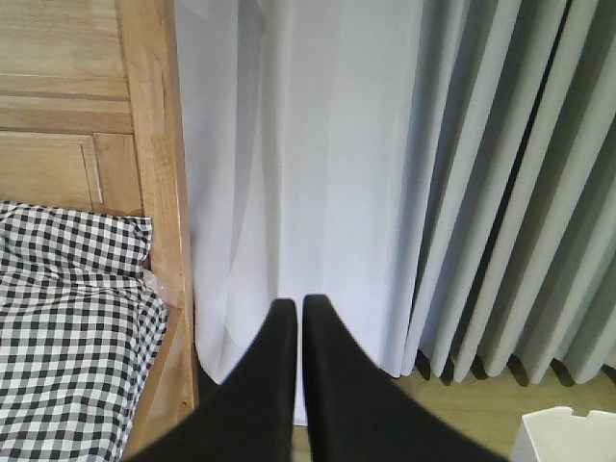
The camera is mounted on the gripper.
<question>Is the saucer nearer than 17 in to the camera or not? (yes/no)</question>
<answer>I'd need a view that shows the saucer, and this one doesn't.</answer>
<question>What's the range from the camera to the point at [578, 346]? No need to be exact.</question>
<answer>50 in</answer>
<question>The point at [201, 316] is how far from the point at [440, 316]? No need to be exact.</question>
<answer>24 in</answer>
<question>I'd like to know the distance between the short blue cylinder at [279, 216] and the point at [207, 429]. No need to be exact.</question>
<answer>I can't tell, because I don't see any short blue cylinder.</answer>
<question>Please report the distance between the lens and the bedpost. No need to be exact.</question>
<answer>31 in</answer>
